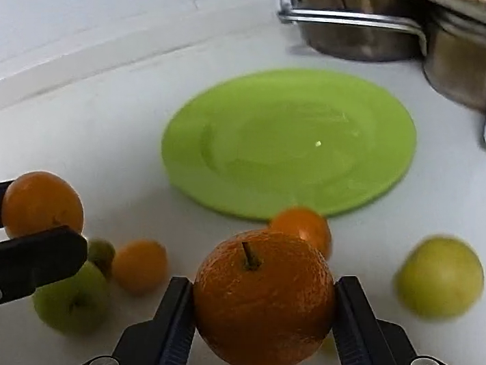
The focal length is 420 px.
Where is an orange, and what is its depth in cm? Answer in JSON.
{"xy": [262, 291], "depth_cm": 10.1}
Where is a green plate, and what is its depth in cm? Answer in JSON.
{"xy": [266, 143], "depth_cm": 37.5}
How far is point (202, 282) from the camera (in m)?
0.109
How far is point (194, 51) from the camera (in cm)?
57.1
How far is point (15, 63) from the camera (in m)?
0.499
